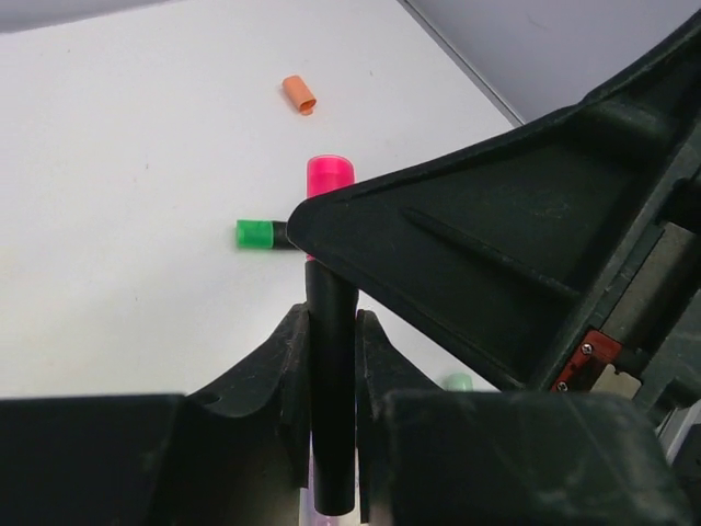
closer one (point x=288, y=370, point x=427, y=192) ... point x=288, y=370
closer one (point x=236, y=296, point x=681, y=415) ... point x=236, y=296
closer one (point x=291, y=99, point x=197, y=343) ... point x=197, y=343
